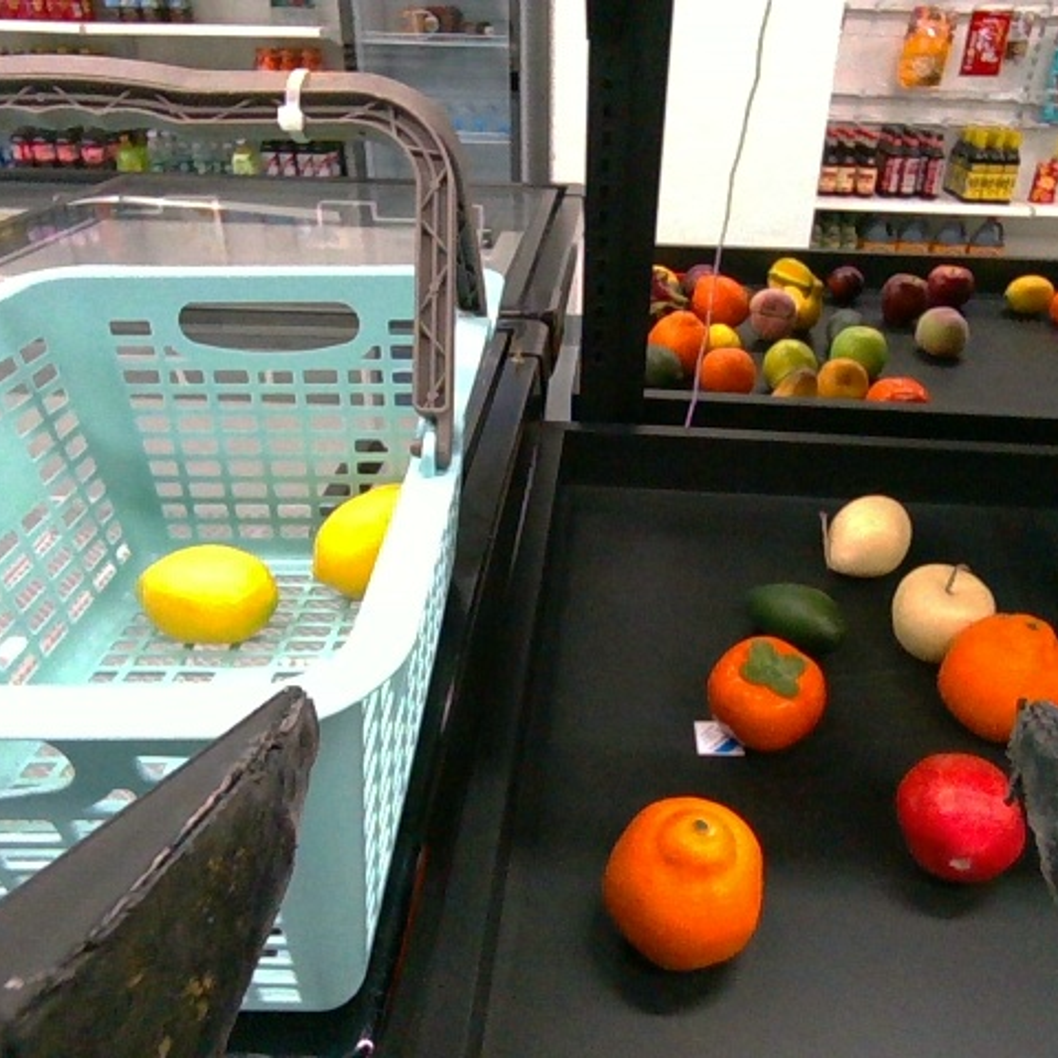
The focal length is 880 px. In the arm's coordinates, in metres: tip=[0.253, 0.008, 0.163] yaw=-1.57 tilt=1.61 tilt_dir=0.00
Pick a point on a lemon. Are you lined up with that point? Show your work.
Lemon: pixel (212, 594)
Where the gripper would land, going straight down: below the picture
Offset right in the picture ~ -0.206 m
Offset up in the picture ~ 0.335 m
Picture right, in the arm's axes = (cos(yaw), sin(yaw)) = (cos(-1.57), sin(-1.57)) = (0.001, -1.000)
Picture up, in the arm's axes = (-sin(yaw), cos(yaw)) = (1.000, 0.001)
Move = offset right * picture right + offset up * picture up = -0.206 * (0.001, -1.000) + 0.335 * (1.000, 0.001) = (0.335, 0.206) m
New position = tip + move = (0.253, 0.008) + (0.335, 0.206) = (0.588, 0.214) m
Length of the move = sqrt(0.335**2 + 0.206**2) = 0.393 m
Lined up (within 0.02 m)? 0.393 >= 0.02, so no
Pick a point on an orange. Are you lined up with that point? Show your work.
Orange: pixel (682, 887)
Where the gripper would land, going straight down: below the picture
Offset right in the picture ~ 0.057 m
Offset up in the picture ~ 0.259 m
Picture right, in the arm's axes = (cos(yaw), sin(yaw)) = (cos(-1.57), sin(-1.57)) = (0.001, -1.000)
Picture up, in the arm's axes = (-sin(yaw), cos(yaw)) = (1.000, 0.001)
Move = offset right * picture right + offset up * picture up = 0.057 * (0.001, -1.000) + 0.259 * (1.000, 0.001) = (0.259, -0.057) m
New position = tip + move = (0.253, 0.008) + (0.259, -0.057) = (0.512, -0.049) m
Length of the move = sqrt(0.259**2 + (-0.057)**2) = 0.265 m
Lined up (within 0.02 m)? 0.265 >= 0.02, so no
